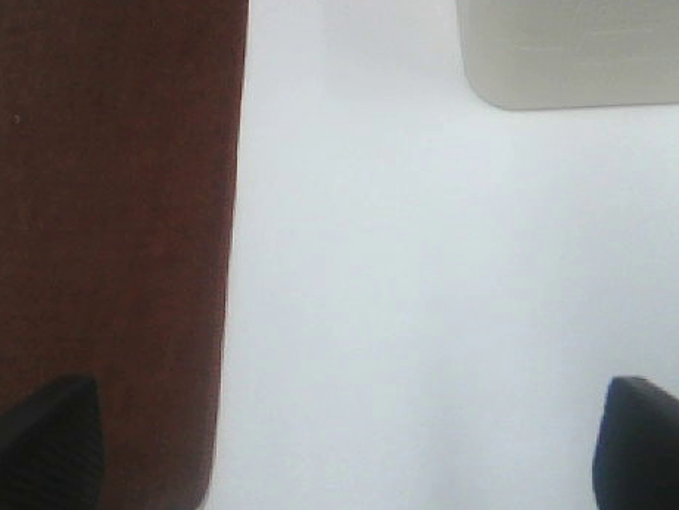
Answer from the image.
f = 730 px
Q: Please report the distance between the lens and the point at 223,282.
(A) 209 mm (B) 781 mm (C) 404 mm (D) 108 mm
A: C
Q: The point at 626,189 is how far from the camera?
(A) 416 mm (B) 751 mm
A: A
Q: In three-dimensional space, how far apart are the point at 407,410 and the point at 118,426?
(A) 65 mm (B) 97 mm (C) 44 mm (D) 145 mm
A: D
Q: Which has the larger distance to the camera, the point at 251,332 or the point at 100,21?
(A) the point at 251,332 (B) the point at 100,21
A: B
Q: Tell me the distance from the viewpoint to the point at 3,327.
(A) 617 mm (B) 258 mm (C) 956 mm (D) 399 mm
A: D
